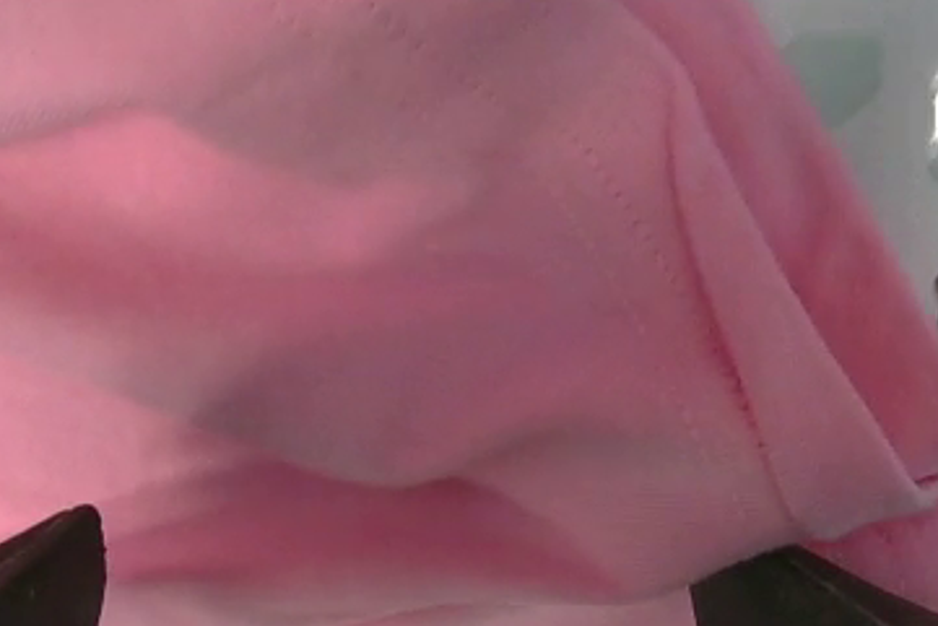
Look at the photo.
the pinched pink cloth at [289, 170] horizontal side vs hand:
left
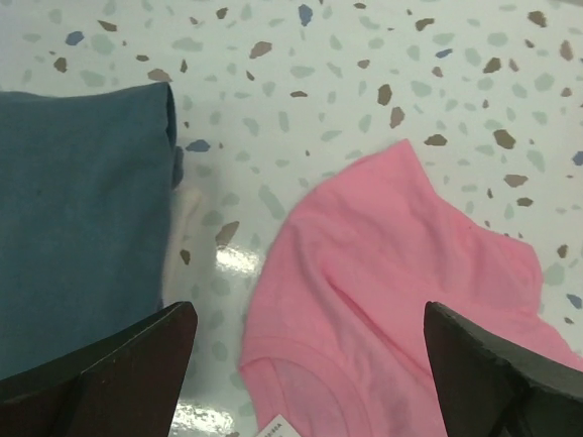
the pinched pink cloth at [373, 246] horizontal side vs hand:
right
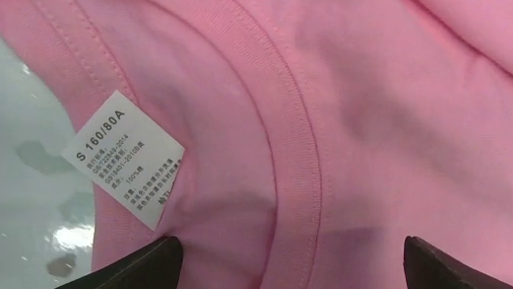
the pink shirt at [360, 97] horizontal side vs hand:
right
